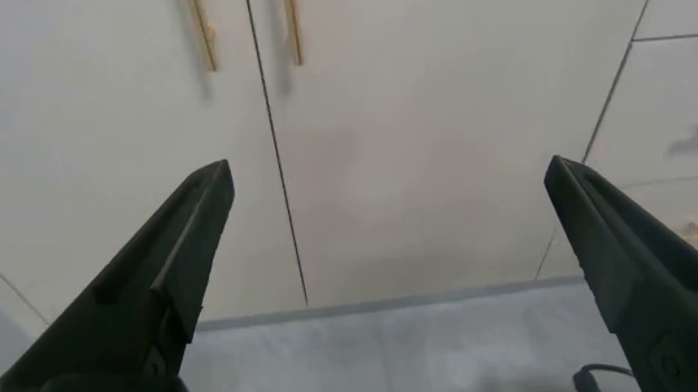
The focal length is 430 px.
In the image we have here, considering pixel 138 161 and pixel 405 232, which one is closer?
pixel 138 161

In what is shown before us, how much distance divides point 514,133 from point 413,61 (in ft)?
0.551

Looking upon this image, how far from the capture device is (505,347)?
763mm

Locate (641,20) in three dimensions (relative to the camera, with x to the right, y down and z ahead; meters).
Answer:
(0.297, -0.179, 0.419)

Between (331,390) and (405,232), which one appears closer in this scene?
(405,232)

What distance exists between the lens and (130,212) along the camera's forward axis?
508 millimetres

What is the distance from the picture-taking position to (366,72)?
16.49 inches

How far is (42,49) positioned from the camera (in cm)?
37.0

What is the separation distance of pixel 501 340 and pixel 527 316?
79mm

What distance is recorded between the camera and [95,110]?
0.414 m

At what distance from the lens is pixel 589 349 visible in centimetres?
76.1

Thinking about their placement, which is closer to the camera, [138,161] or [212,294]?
[138,161]

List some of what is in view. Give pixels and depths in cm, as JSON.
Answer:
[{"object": "double cabinet doors", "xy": [276, 107], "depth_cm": 43.3}]

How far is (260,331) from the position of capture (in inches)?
31.22

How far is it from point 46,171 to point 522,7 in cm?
51.3

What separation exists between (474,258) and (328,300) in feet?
0.793

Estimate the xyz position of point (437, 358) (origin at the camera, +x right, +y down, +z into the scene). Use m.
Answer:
(0.157, 0.289, 0.750)

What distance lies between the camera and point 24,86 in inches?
15.35
